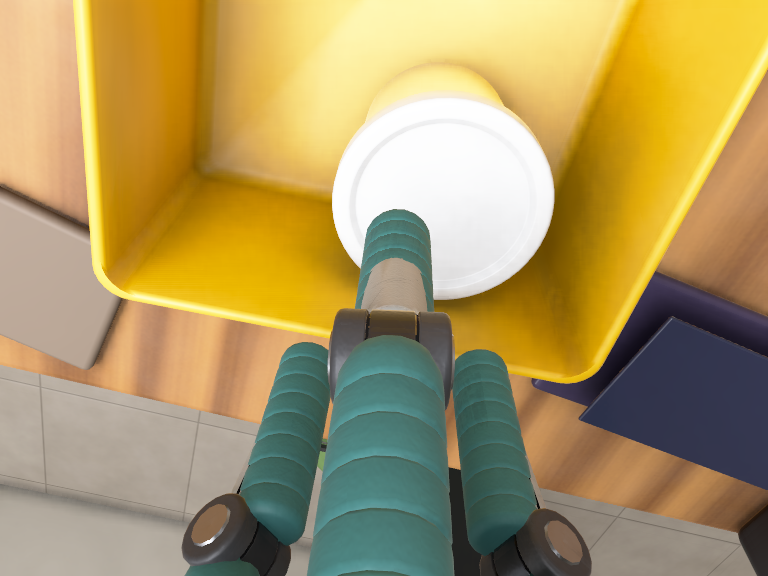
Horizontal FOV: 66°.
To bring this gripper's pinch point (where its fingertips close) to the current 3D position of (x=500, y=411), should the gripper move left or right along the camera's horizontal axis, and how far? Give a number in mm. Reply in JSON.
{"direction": "right", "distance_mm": 23}

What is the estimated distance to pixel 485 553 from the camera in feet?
0.36

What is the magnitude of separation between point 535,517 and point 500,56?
0.529 feet

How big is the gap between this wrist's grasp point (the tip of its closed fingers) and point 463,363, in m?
0.02

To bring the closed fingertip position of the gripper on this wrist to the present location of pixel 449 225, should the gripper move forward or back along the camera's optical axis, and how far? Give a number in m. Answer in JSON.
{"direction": "forward", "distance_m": 0.045}

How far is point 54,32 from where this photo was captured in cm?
21.6

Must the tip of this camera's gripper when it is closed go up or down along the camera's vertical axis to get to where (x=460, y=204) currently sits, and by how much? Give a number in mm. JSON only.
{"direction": "up", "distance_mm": 40}

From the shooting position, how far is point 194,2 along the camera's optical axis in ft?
0.64

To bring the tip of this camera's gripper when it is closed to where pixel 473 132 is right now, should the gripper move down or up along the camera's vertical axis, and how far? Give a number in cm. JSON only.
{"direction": "up", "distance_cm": 5.8}

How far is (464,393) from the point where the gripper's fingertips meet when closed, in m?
0.02

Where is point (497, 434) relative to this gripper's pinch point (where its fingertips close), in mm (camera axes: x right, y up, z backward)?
(21, -14, 11)

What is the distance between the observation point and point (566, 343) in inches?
7.51

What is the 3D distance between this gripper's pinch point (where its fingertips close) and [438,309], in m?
0.06

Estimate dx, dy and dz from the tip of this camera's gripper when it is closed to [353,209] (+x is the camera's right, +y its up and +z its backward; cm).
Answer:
(-1.1, 3.9, -4.2)

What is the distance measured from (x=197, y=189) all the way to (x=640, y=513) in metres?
1.60

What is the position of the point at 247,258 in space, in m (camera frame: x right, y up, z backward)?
(-0.045, 0.010, -0.194)

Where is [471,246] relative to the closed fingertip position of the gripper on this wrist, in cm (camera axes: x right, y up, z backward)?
(2.5, 2.8, -4.8)

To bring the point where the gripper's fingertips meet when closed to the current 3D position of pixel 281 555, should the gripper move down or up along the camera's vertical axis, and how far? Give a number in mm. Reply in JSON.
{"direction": "down", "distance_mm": 34}

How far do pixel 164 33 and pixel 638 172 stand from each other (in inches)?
5.64

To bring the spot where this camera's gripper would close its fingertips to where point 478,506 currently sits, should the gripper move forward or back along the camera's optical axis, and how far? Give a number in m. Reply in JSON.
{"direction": "back", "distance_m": 0.022}
